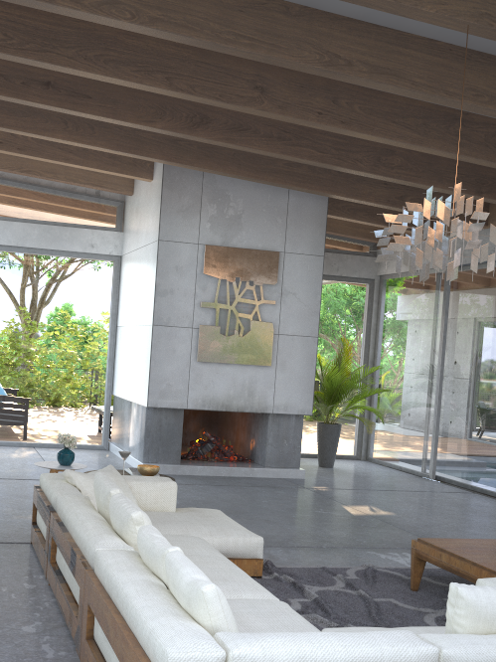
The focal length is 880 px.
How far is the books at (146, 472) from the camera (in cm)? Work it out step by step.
Opposite edges: (123, 469), (159, 470)
Physical span ≈ 28.4 cm
Span in pixels = √((159 − 123)² + (470 − 469)²) = 36 px
Depth = focal length × physical span / span in pixels = 880 × 28.4 / 36 = 694.2 cm
